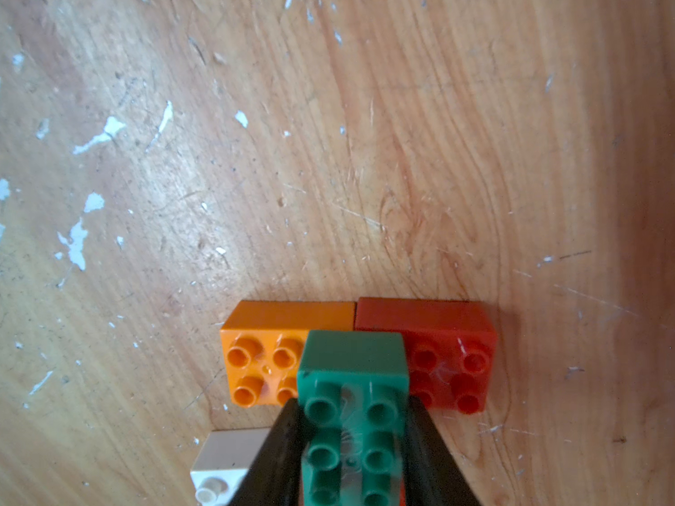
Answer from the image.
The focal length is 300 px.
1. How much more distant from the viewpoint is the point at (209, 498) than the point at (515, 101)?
Roughly 4.6 cm.
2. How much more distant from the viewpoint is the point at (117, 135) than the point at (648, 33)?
Roughly 2.7 cm.
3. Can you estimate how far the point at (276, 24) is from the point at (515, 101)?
Close to 7.7 cm.
